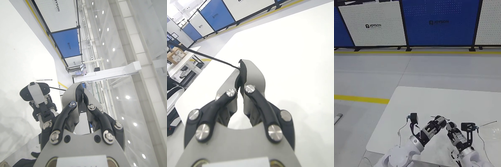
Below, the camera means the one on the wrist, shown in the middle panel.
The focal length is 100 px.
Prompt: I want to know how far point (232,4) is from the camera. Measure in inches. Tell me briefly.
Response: It's roughly 81.7 inches from the lens.

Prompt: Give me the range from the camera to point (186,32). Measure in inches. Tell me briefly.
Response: 142.5 inches from the camera.

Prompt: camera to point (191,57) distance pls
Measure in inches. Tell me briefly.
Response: The camera is 45.6 inches from point (191,57).

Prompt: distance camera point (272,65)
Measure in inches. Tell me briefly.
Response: I'd say 11.2 inches.

